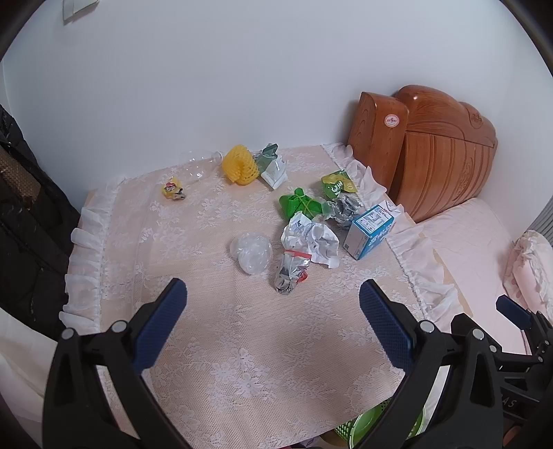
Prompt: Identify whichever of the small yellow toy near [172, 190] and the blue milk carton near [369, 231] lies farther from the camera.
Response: Farther: the small yellow toy

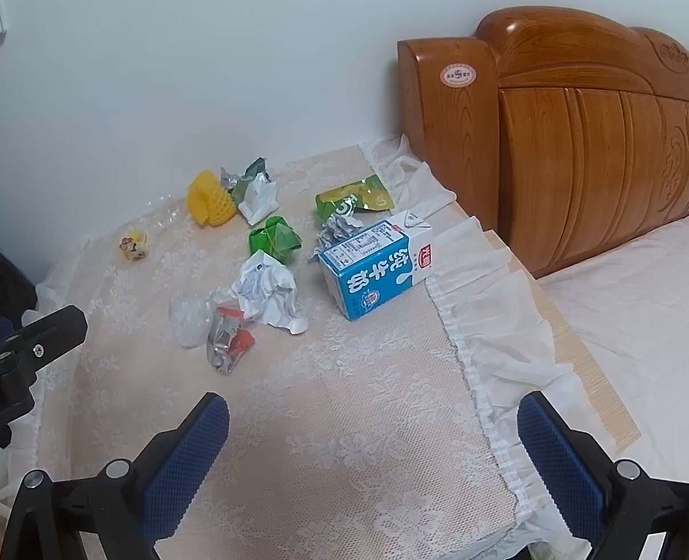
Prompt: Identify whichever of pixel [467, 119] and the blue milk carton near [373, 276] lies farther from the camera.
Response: Farther: pixel [467, 119]

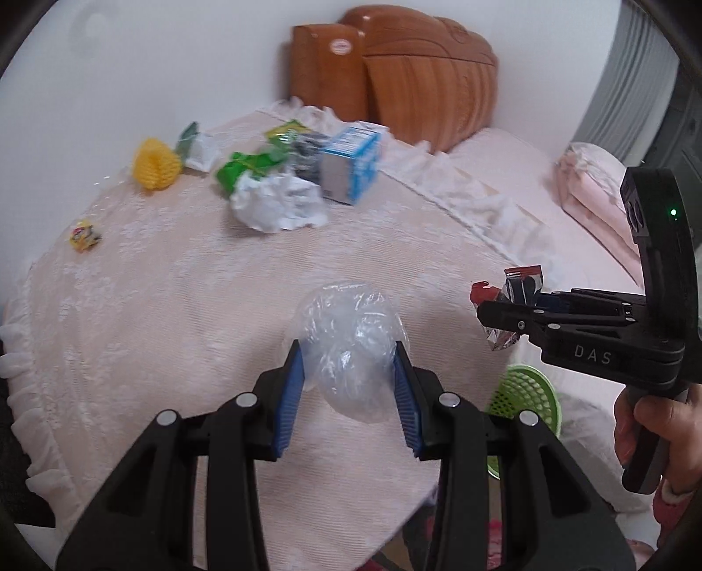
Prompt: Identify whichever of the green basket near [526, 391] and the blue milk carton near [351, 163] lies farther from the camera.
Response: Farther: the green basket

